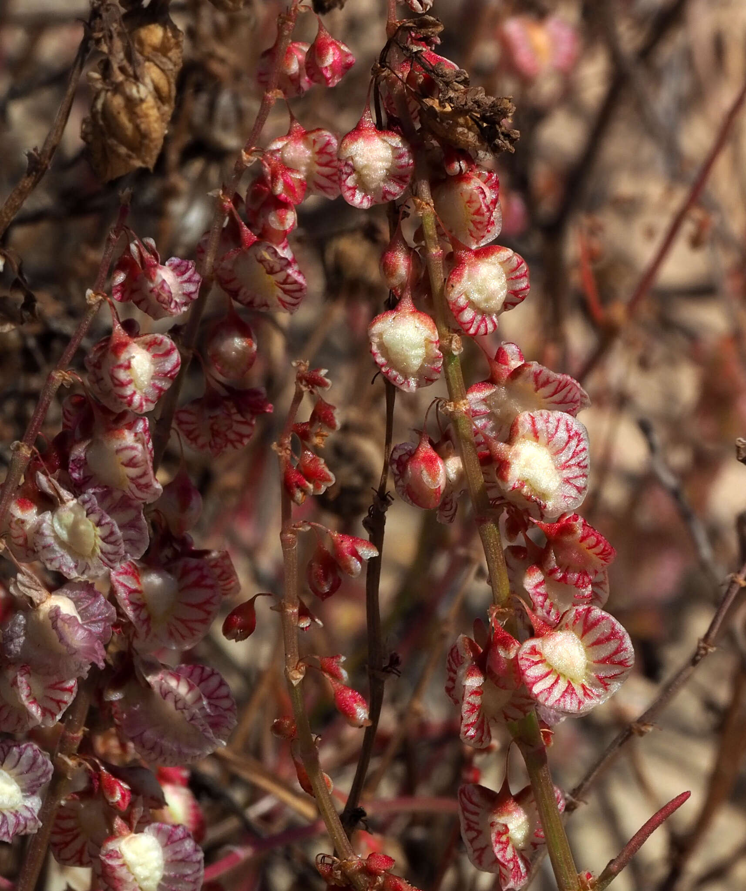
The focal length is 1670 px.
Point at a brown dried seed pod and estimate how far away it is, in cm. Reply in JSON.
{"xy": [133, 92], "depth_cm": 12.1}
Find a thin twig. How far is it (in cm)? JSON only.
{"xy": [374, 619], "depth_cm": 12.2}
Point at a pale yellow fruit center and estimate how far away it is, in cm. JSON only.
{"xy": [535, 469], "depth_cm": 11.0}
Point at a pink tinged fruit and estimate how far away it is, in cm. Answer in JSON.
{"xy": [175, 713], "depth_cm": 12.1}
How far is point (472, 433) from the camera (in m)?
0.112
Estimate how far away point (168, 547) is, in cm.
12.4
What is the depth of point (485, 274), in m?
0.111
